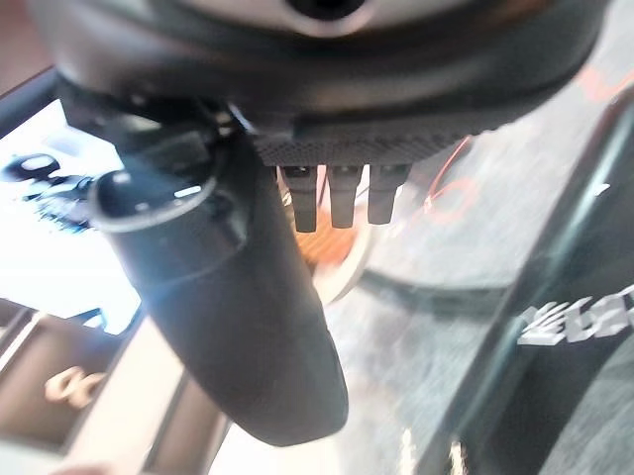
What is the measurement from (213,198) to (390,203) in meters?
0.092

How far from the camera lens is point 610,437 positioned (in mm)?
156

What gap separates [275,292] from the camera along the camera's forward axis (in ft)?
0.206

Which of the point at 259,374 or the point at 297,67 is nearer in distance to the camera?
the point at 297,67

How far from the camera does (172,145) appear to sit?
0.051 metres

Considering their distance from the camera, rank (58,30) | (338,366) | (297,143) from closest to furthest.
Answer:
(58,30) → (297,143) → (338,366)

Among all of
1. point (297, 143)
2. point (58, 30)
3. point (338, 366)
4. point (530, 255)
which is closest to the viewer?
point (58, 30)

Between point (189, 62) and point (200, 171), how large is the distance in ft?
0.053

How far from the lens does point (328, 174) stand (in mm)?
105

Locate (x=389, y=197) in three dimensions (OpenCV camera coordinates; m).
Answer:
(0.030, -0.020, 0.123)

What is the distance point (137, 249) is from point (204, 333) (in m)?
0.021

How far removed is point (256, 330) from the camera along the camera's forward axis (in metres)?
0.063

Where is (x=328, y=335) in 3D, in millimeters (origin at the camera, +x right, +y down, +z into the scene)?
(3, 26, 84)

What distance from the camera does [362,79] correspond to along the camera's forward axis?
0.150 ft

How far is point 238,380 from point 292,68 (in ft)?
0.212

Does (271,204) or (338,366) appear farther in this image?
(338,366)

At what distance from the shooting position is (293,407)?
7.8 cm

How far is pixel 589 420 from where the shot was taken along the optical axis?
16.1cm

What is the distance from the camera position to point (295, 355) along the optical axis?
0.071 metres

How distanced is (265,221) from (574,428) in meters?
0.219

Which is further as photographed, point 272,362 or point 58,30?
point 272,362

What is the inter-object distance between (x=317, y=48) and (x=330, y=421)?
93mm

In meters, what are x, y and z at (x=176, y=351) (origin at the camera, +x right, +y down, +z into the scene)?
(-0.030, 0.023, 0.064)
